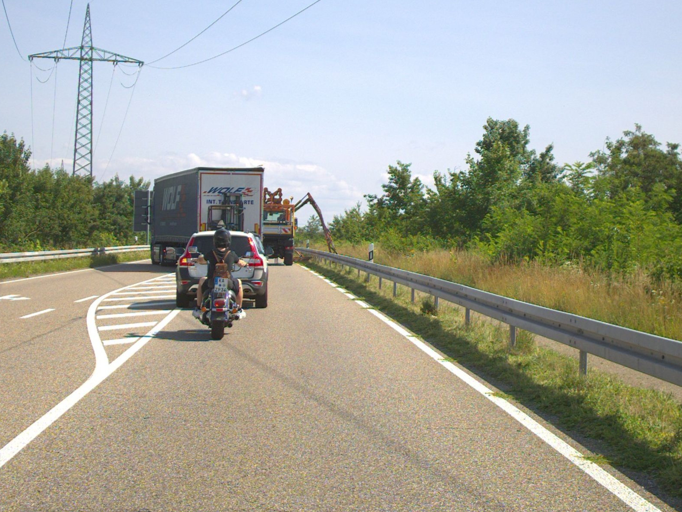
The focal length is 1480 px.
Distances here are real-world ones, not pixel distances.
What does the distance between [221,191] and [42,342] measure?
121ft

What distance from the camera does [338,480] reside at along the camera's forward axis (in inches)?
356

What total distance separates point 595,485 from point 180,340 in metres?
11.9

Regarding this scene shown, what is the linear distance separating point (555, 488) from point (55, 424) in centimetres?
433

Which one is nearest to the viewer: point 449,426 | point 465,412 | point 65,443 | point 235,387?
point 65,443

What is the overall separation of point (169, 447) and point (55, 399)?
3063mm

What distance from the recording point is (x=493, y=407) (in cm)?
1294

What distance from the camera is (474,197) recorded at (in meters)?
73.9

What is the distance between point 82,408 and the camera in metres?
12.5

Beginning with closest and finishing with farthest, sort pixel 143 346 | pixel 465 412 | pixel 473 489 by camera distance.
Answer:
pixel 473 489
pixel 465 412
pixel 143 346

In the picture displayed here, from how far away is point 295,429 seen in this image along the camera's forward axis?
37.0 ft

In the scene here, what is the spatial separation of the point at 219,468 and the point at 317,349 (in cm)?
969

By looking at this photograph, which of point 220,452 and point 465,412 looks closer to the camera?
point 220,452

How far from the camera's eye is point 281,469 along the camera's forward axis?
941 cm

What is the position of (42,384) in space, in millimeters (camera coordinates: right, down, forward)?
(-2927, 1252, 14466)

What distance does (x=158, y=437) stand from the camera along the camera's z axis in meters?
10.8

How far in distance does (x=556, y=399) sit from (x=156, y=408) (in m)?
3.49

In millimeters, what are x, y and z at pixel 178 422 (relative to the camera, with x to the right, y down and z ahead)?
(-1284, 1302, 11650)

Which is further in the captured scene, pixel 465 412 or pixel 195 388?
pixel 195 388

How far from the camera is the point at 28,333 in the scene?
21536 millimetres

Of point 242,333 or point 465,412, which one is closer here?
point 465,412

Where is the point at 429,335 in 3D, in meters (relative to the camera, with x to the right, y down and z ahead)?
(1.29, 1.15, 21.54)

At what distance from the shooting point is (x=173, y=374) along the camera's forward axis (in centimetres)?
1564
